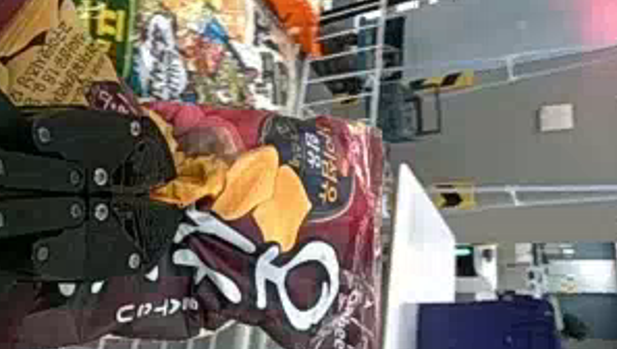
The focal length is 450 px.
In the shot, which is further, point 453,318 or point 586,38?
point 586,38

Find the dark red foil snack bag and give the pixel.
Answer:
(300, 244)

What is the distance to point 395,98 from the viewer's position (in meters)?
1.776

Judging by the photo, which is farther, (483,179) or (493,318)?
(483,179)

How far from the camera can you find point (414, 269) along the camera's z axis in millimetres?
1189

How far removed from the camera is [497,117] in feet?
7.064

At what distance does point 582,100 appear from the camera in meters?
1.960

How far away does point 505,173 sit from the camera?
2.022 metres

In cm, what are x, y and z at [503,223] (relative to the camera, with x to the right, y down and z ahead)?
(101.6, 25.4, 228.5)

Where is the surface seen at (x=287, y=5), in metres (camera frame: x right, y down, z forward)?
(-0.017, -0.145, 0.394)

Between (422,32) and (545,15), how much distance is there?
0.644 meters

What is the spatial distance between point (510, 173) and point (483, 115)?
1.140 feet

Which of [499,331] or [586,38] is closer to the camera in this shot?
[499,331]

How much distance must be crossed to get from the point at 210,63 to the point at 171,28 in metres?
0.037

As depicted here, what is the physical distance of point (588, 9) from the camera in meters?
2.109

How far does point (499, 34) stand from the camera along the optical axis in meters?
2.318

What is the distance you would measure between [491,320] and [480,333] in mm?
39

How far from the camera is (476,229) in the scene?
2.395m
